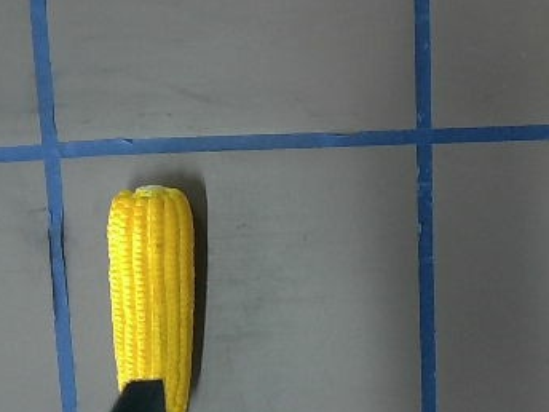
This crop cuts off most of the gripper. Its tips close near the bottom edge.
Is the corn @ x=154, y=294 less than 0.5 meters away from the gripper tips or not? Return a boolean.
True
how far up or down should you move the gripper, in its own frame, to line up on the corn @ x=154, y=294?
Down by 0.069 meters
